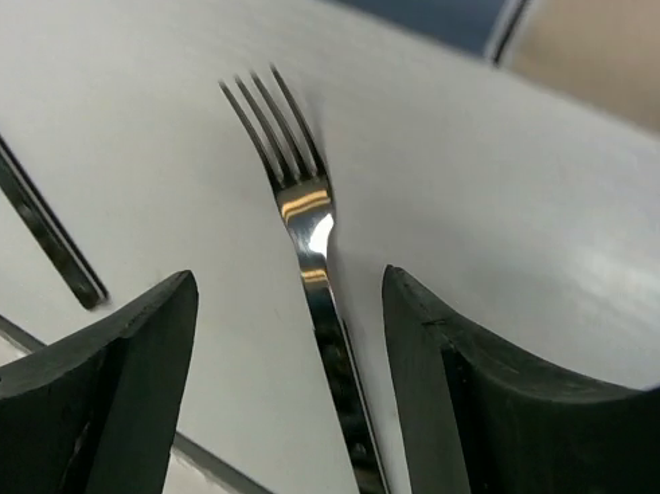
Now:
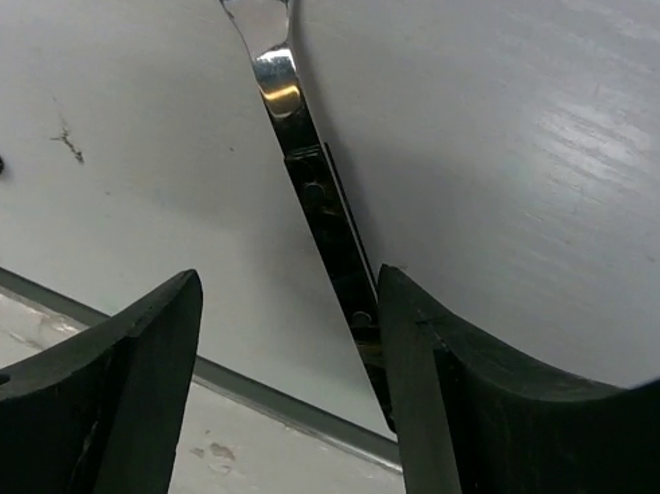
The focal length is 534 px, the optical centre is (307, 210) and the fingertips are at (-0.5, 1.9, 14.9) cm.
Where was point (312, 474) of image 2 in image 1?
out of view
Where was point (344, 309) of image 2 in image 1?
[347, 442]
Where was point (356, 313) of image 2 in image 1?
[356, 445]
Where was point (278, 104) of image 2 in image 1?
[313, 283]
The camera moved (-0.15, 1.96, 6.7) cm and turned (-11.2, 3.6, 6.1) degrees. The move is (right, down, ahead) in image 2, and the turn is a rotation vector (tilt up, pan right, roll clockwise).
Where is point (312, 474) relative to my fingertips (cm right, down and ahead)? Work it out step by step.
In image 1: out of view, so can't triangulate
Depth ≈ 21.6 cm
Right of the camera = (x − centre x) × depth / focal length = (312 − 307) × 21.6 / 534 = 0.2 cm
Down from the camera = (y − centre y) × depth / focal length = (474 − 210) × 21.6 / 534 = 10.7 cm
From the fingertips = (right, down, depth) − fingertips = (0.2, 10.7, 21.6) − (-0.5, 1.9, 14.9) = (0.7, 8.8, 6.7) cm
Between the fingers? no
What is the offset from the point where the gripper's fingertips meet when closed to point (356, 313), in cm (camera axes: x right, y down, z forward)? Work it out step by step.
In image 1: (356, 445)
Lens distortion: small
Without the rotation = (356, 445) rotated by (11.2, -3.6, -6.1) degrees = (338, 324)
Disparity in x = 338 − 356 = -18 px
Pixels from centre = 338 − 307 = 31 px
Depth = (focal length × move right − pixels from centre × move ahead) / disparity = (534 × (-0.15) − 31 × 6.7) / (-18) = (-80.1 − 207.7) / (-18) = -287.8 / (-18) = 16.0 cm
Right of the camera = (x − centre x) × depth / focal length = (356 − 307) × 16.0 / 534 = 1.5 cm
Down from the camera = (y − centre y) × depth / focal length = (313 − 210) × 16.0 / 534 = 3.1 cm
From the fingertips = (right, down, depth) − fingertips = (1.5, 3.1, 16.0) − (-0.5, 1.9, 14.9) = (2.0, 1.2, 1.1) cm
Between the fingers? maybe
